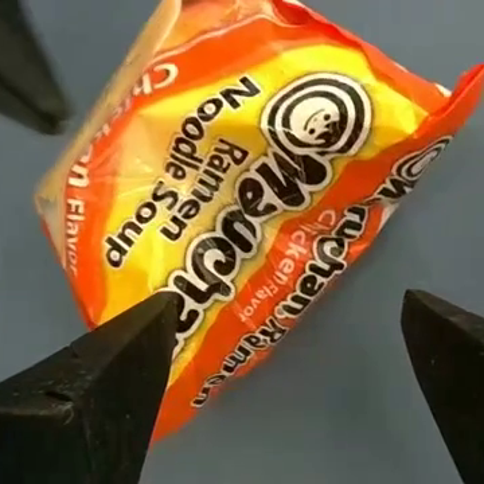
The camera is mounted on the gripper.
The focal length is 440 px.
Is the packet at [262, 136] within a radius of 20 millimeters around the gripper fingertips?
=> No.
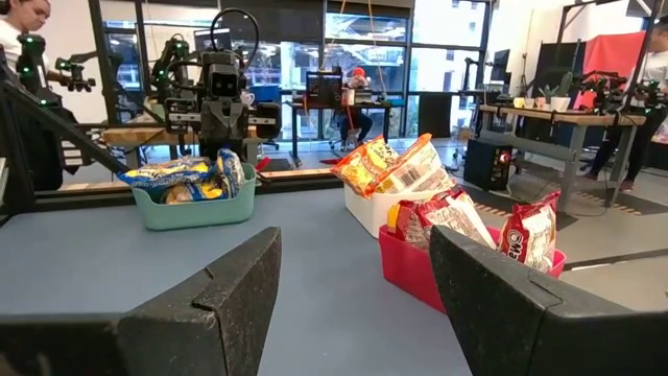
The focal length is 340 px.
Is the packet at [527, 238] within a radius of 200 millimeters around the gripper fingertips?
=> No.
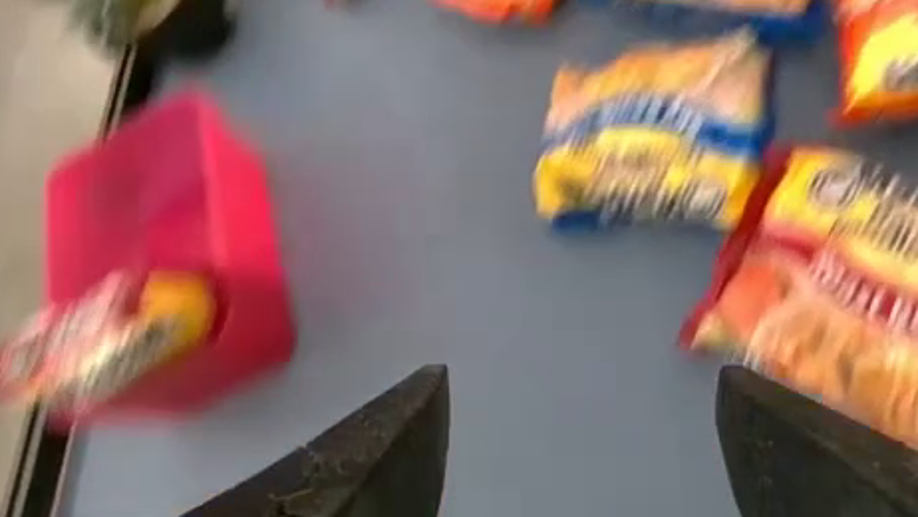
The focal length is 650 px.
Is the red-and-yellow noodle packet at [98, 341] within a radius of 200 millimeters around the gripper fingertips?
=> No.
